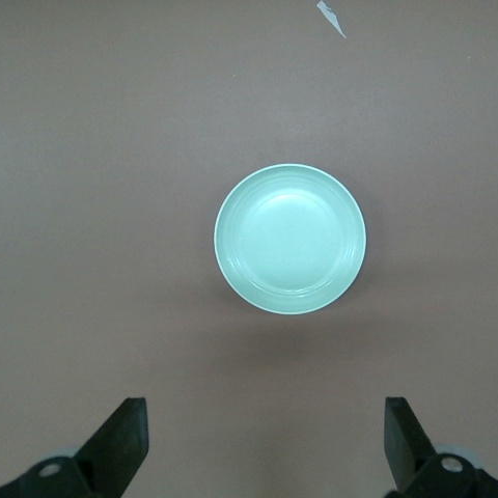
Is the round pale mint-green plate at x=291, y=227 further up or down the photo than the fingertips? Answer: up
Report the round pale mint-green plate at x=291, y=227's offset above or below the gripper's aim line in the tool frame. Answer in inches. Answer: up 2.5
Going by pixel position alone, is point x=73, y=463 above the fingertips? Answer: no
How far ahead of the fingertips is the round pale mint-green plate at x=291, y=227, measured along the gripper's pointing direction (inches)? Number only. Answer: 15.0
